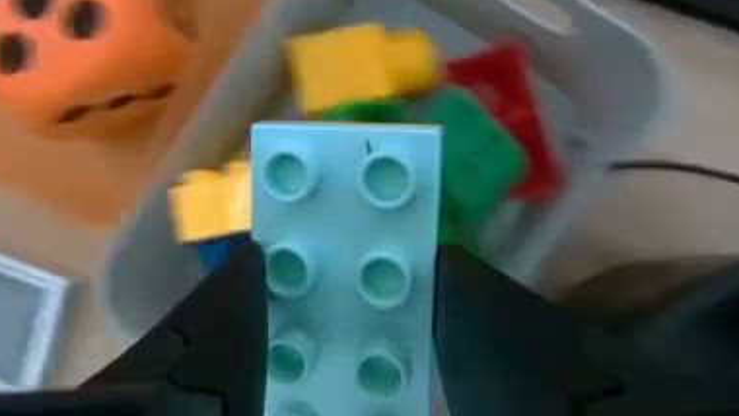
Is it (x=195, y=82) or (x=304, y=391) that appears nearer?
(x=304, y=391)

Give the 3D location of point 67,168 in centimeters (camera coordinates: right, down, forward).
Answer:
(-15.6, -2.0, 30.8)

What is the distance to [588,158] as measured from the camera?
0.248m

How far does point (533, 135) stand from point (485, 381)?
0.576 feet

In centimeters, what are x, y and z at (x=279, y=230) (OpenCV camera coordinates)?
(-1.5, 0.4, 10.4)

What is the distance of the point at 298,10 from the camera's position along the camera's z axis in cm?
24.5

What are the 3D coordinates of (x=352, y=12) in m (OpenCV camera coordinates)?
(-0.008, -0.090, 0.286)

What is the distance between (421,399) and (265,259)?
0.112 ft

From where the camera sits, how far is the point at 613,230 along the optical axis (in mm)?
300

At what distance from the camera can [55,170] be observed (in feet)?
1.013

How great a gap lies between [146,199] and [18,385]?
0.144 metres

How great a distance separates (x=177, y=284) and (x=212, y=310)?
19.1 cm

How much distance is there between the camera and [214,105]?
0.745 feet

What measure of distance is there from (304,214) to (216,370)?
43 mm

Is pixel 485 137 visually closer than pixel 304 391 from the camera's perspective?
No

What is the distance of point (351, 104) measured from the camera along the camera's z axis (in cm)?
24.3

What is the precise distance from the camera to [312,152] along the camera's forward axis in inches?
4.02

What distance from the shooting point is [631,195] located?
0.299 m

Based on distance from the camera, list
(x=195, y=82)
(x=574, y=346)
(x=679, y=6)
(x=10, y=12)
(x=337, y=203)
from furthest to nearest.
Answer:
(x=679, y=6) → (x=195, y=82) → (x=10, y=12) → (x=337, y=203) → (x=574, y=346)

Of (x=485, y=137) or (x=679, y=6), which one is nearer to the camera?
(x=485, y=137)

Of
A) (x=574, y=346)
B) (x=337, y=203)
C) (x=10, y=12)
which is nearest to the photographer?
(x=574, y=346)

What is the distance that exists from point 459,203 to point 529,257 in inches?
1.26

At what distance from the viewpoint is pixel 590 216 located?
0.982 ft
